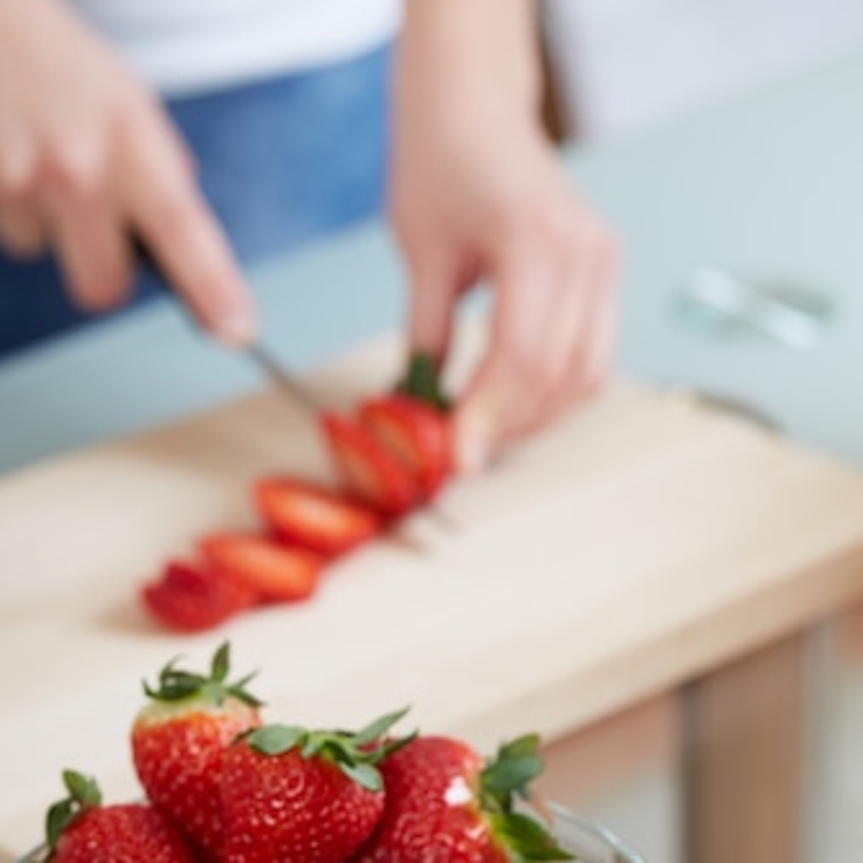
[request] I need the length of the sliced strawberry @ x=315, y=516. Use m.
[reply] about 0.04 metres
